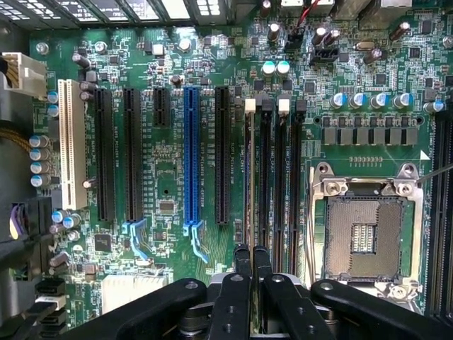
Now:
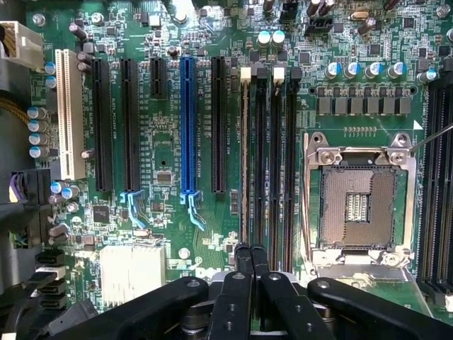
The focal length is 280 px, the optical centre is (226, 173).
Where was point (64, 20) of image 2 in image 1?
[67, 48]
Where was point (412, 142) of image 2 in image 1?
[419, 172]
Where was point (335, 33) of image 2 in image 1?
[340, 63]
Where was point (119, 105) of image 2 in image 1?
[121, 134]
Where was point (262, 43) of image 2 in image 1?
[266, 73]
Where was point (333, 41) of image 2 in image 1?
[338, 70]
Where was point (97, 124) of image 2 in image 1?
[99, 152]
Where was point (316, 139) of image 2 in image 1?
[321, 168]
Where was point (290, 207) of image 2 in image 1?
[295, 237]
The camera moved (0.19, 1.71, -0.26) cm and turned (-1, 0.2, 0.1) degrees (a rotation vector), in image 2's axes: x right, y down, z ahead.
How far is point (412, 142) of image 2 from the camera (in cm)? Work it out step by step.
In image 1: (419, 172)
Lens distortion: small
Corrected for the turn = (419, 172) rotated by (1, -0.2, -0.1) degrees = (418, 167)
Shift in y = 167 - 142 = 25 px
Pixels from centre = 167 - 173 = -6 px
Depth = (focal length · move down - pixels from centre · move ahead) / shift = (280 · 1.71 - (-6) · (-0.26)) / 25 = (478.8 - 1.56) / 25 = 477.24 / 25 = 19.1 cm
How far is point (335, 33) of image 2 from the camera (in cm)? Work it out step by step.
In image 1: (340, 63)
Lens distortion: small
Corrected for the turn = (340, 63) rotated by (1, -0.2, -0.1) degrees = (339, 57)
Shift in y = 57 - 33 = 24 px
Pixels from centre = 57 - 173 = -116 px
Depth = (focal length · move down - pixels from centre · move ahead) / shift = (280 · 1.71 - (-116) · (-0.26)) / 24 = (478.8 - 30.16) / 24 = 448.64 / 24 = 18.7 cm
